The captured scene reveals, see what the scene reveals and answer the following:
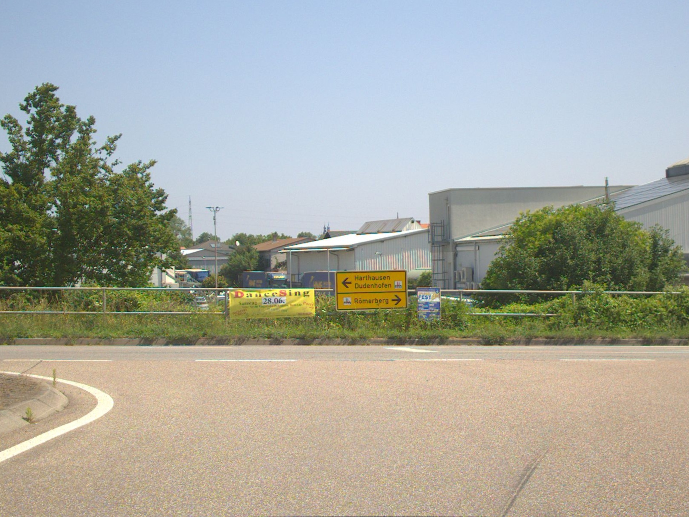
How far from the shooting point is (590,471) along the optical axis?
10.1 m

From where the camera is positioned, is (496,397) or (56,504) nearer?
(56,504)

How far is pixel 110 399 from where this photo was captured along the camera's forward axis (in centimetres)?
1573

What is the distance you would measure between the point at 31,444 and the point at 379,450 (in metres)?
2.74

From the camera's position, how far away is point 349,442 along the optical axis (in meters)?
11.8

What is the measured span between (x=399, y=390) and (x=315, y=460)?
20.9 ft

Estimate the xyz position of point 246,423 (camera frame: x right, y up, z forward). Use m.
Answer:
(-0.87, -1.47, 13.28)

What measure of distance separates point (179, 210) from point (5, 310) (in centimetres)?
664

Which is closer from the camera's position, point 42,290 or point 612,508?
point 612,508

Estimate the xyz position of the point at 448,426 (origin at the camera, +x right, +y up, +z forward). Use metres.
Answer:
(0.91, -1.46, 12.89)

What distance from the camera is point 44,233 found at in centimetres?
3754

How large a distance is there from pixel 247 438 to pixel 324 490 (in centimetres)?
286

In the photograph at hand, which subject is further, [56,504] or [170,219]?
[170,219]

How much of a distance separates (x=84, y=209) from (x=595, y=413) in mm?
25417

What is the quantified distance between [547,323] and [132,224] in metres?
11.3

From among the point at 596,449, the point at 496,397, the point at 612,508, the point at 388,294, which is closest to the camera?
the point at 612,508

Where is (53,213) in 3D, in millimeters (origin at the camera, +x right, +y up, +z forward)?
(-7534, 1144, 38333)

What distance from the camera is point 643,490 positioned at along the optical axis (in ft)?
30.8

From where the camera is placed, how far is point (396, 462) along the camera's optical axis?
10637 mm

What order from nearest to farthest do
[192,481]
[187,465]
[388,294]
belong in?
[192,481], [187,465], [388,294]

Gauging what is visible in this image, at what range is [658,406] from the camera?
1512 centimetres

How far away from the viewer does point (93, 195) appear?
125ft

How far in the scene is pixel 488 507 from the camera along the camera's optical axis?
28.3 ft
